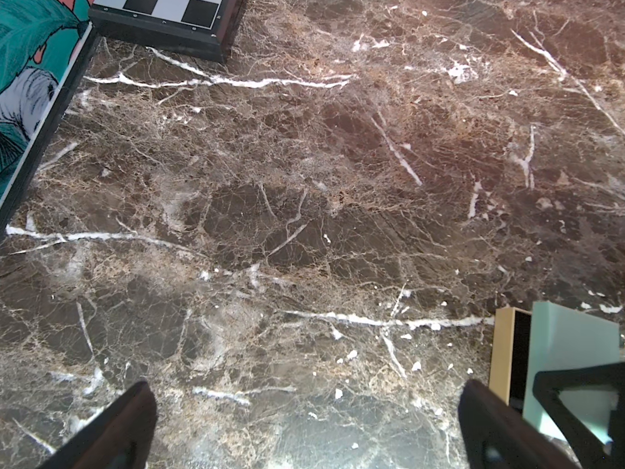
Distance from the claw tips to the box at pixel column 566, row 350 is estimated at 215 mm.
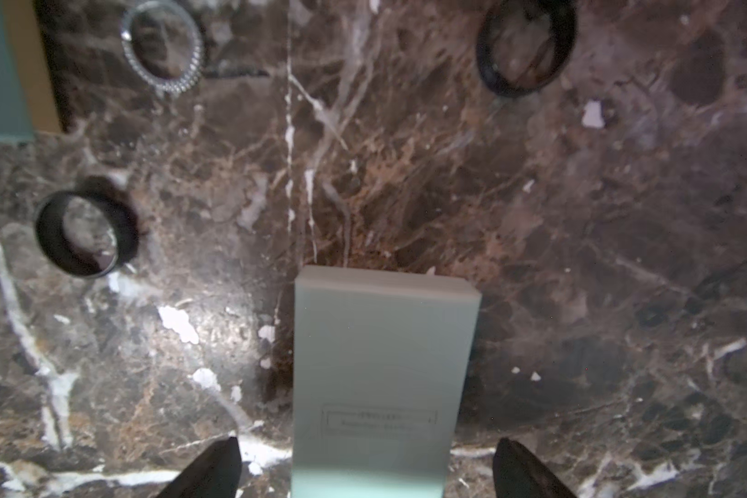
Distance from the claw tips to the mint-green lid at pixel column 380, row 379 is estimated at 25 mm.
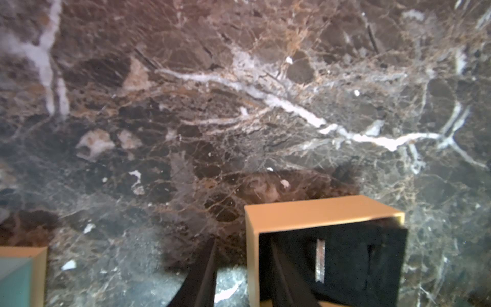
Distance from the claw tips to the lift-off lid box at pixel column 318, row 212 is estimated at 45 mm.
